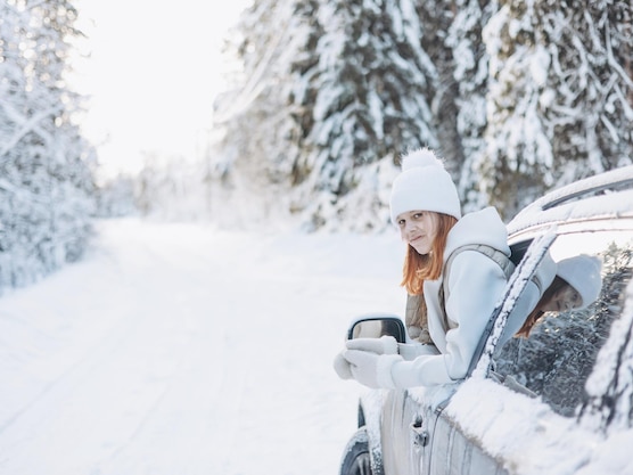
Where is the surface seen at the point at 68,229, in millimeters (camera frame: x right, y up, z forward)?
(-7511, 243, 17678)

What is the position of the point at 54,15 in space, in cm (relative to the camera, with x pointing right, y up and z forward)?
(-516, 437, 1147)

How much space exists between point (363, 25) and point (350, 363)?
1606cm

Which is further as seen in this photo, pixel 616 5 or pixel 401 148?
pixel 401 148

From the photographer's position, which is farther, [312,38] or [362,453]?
[312,38]

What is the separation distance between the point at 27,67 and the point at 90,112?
2.99 m

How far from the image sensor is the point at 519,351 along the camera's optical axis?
2.24 m

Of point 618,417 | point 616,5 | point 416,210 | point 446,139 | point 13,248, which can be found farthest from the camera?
point 446,139

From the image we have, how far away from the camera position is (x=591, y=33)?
989 centimetres

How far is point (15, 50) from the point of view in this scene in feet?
31.8

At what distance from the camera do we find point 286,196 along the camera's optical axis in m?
26.7

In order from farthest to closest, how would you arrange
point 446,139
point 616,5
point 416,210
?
point 446,139, point 616,5, point 416,210

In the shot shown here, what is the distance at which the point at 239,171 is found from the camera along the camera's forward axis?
29.9 meters

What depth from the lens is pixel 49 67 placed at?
12.1 m

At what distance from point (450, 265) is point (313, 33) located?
54.9ft

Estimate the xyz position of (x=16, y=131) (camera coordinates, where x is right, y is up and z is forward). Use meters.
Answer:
(-5.74, 2.03, 11.14)

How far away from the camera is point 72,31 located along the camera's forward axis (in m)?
12.4

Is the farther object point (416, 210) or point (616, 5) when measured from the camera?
point (616, 5)

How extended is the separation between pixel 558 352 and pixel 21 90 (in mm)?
10719

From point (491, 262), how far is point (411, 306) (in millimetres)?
809

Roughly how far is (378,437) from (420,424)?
0.66 metres

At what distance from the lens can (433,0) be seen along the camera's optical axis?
19.9 metres

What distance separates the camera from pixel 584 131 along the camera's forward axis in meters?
10.8
